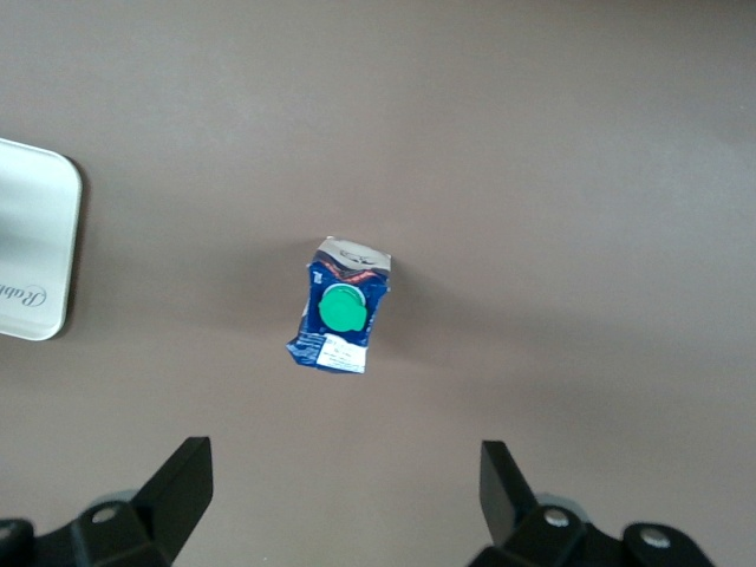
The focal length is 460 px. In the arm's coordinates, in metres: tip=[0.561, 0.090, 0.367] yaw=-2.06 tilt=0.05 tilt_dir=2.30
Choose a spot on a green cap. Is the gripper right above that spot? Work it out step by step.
Green cap: pixel (343, 310)
Going straight down, the gripper lands at: (367, 327)
Gap right in the image ~ -0.018 m
Gap up in the image ~ 0.014 m
Image right, in the arm's axes = (cos(yaw), sin(yaw)) = (cos(-2.06), sin(-2.06)) = (-0.470, -0.883)
Image up, in the arm's axes = (-sin(yaw), cos(yaw)) = (0.883, -0.470)
Move = gap right * image right + gap up * image up = -0.018 * (-0.470, -0.883) + 0.014 * (0.883, -0.470) = (0.021, 0.009) m
New position = tip + move = (0.561, 0.090) + (0.021, 0.009) = (0.582, 0.099) m
Distance to move = sqrt(0.021**2 + 0.009**2) = 0.023 m
Lined up (within 0.02 m)? 0.023 >= 0.02, so no
